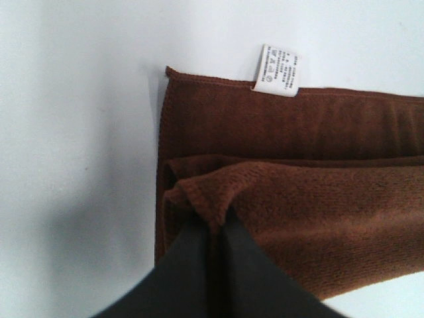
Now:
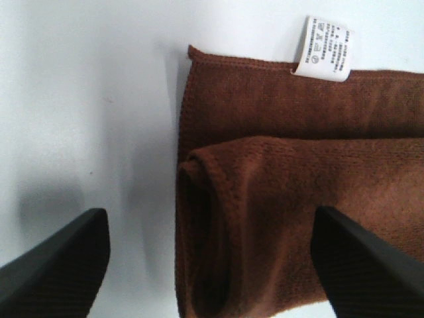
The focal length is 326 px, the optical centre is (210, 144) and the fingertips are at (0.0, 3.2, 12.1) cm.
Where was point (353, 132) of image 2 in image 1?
[305, 139]
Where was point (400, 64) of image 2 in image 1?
[343, 82]
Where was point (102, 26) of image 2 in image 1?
[98, 50]
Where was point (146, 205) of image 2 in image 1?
[130, 196]
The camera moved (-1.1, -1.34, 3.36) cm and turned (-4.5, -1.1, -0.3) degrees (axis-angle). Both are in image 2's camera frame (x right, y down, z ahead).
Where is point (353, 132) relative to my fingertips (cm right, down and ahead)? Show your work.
Match in image 1: (305, 139)
Lens distortion: small
With the camera's turn undone = (305, 139) rotated by (4.5, 1.1, 0.3) degrees = (312, 114)
Shift in x = 312 - 353 = -41 px
Pixels from centre = 312 - 210 = 102 px
Depth = (focal length * move right - pixels from centre * move ahead) / shift = (326 * (-1.1) - 102 * 3.36) / (-41) = (-358.6 - 342.72) / (-41) = -701.32 / (-41) = 17.1 cm
Right of the camera = (x - centre x) * depth / focal length = (353 - 210) * 17.1 / 326 = 7.5 cm
Down from the camera = (y - centre y) * depth / focal length = (132 - 144) * 17.1 / 326 = -0.6 cm
From the fingertips = (right, down, depth) - fingertips = (7.5, -0.6, 17.1) - (0.0, 3.2, 12.1) = (7.5, -3.8, 5.0) cm
Between the fingers? no
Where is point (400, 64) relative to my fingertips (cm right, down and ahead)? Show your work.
Match in image 1: (343, 82)
Lens distortion: small
With the camera's turn undone = (343, 82) rotated by (4.5, 1.1, 0.3) degrees = (353, 55)
Shift in x = 353 - 400 = -47 px
Pixels from centre = 353 - 210 = 143 px
Depth = (focal length * move right - pixels from centre * move ahead) / shift = (326 * (-1.1) - 143 * 3.36) / (-47) = (-358.6 - 480.48) / (-47) = -839.08 / (-47) = 17.9 cm
Right of the camera ~ 10.3 cm
Down from the camera ~ -4.3 cm
From the fingertips = (right, down, depth) - fingertips = (10.3, -4.3, 17.9) - (0.0, 3.2, 12.1) = (10.3, -7.5, 5.8) cm
Between the fingers? no
